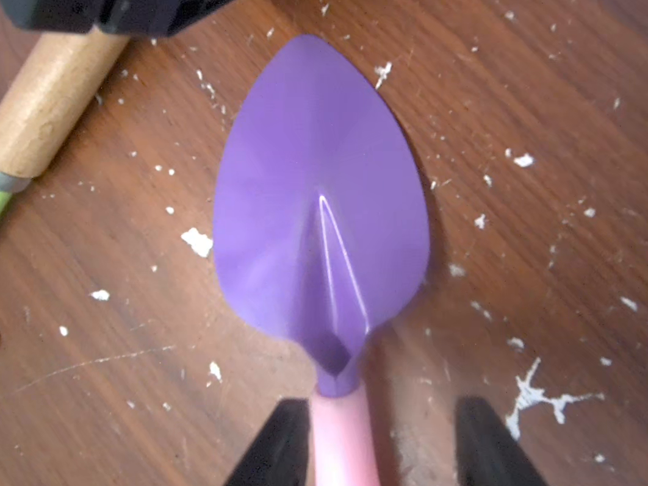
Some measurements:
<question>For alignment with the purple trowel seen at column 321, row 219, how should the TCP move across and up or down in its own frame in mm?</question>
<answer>Left: 19 mm; up: 12 mm.</answer>
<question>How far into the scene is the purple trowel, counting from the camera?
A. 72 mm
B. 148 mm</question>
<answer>B</answer>
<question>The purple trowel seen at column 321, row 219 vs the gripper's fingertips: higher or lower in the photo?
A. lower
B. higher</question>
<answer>B</answer>
